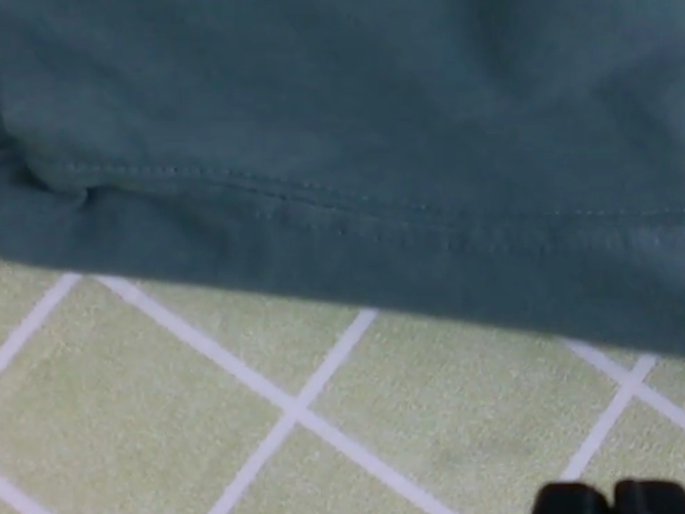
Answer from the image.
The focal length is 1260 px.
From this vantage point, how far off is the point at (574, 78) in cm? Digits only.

23.3

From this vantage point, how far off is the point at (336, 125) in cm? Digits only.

23.4

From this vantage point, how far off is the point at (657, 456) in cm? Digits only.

22.0

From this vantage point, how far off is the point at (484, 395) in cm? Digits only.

22.6

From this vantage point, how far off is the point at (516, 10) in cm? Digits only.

23.7

